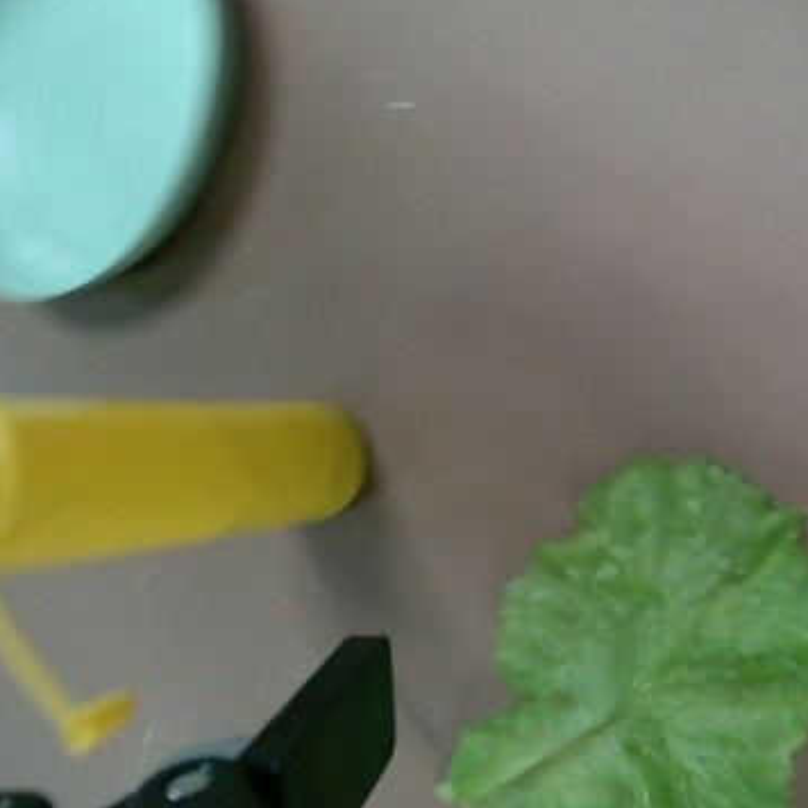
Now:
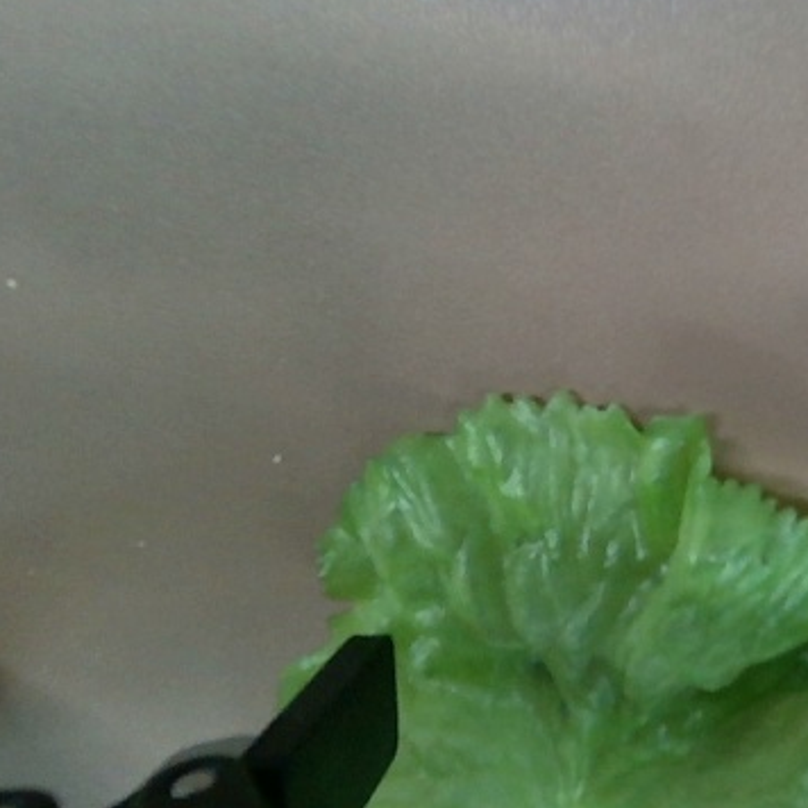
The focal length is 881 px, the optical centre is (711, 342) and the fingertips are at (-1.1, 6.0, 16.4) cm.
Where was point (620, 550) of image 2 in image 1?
[730, 563]
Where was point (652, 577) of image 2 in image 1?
[738, 583]
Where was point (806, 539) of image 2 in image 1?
out of view
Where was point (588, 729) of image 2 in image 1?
[668, 648]
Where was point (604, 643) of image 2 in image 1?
[700, 604]
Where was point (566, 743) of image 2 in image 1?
[653, 651]
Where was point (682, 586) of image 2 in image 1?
[754, 583]
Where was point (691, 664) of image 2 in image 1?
[740, 627]
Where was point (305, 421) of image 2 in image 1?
[603, 429]
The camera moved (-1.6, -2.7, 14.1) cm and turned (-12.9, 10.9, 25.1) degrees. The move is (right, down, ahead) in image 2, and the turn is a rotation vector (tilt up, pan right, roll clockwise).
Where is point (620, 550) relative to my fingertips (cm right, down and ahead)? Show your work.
In image 1: (730, 563)
Lens distortion: small
Corrected for the turn = (730, 563) rotated by (12.9, -10.9, -25.1) degrees = (616, 374)
Disparity in y = 374 - 550 = -176 px
Pixels from centre = 374 - 342 = 32 px
Depth = (focal length * move down - pixels from centre * move ahead) / disparity = (881 * (-2.7) - 32 * 14.1) / (-176) = (-2378.7 - 451.2) / (-176) = -2829.9 / (-176) = 16.1 cm
Right of the camera = (x - centre x) * depth / focal length = (620 - 711) * 16.1 / 881 = -1.7 cm
Down from the camera = (y - centre y) * depth / focal length = (550 - 342) * 16.1 / 881 = 3.8 cm
From the fingertips = (right, down, depth) - fingertips = (-1.7, 3.8, 16.1) - (-1.1, 6.0, 16.4) = (-0.6, -2.2, -0.3) cm
If I closed now, would that point be between the fingertips? no
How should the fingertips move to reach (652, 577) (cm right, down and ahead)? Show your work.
In image 1: (738, 583)
Lens distortion: small
Corrected for the turn = (738, 583) rotated by (12.9, -10.9, -25.1) degrees = (631, 388)
Disparity in y = 388 - 577 = -189 px
Pixels from centre = 388 - 342 = 46 px
Depth = (focal length * move down - pixels from centre * move ahead) / disparity = (881 * (-2.7) - 46 * 14.1) / (-189) = (-2378.7 - 648.6) / (-189) = -3027.3 / (-189) = 16.0 cm
Right of the camera = (x - centre x) * depth / focal length = (652 - 711) * 16.0 / 881 = -1.1 cm
Down from the camera = (y - centre y) * depth / focal length = (577 - 342) * 16.0 / 881 = 4.3 cm
From the fingertips = (right, down, depth) - fingertips = (-1.1, 4.3, 16.0) - (-1.1, 6.0, 16.4) = (0.0, -1.7, -0.4) cm
If I closed now, would that point be between the fingertips? maybe
